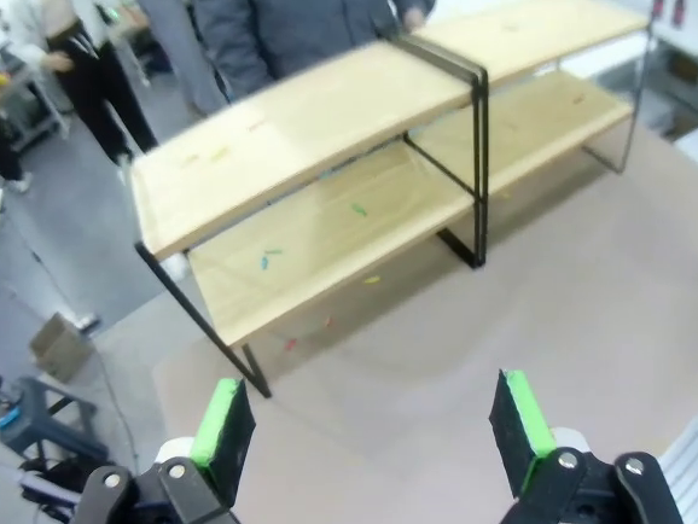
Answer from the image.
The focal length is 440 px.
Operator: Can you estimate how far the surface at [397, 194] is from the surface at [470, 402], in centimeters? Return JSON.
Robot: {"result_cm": 32.5}
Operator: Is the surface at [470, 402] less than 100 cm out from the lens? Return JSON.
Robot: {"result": true}
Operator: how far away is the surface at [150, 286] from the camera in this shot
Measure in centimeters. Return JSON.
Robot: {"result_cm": 205.7}
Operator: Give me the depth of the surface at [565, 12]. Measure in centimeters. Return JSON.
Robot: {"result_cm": 57.0}
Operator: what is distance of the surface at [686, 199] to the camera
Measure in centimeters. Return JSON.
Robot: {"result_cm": 70.8}
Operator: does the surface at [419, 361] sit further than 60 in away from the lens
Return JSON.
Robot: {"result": false}
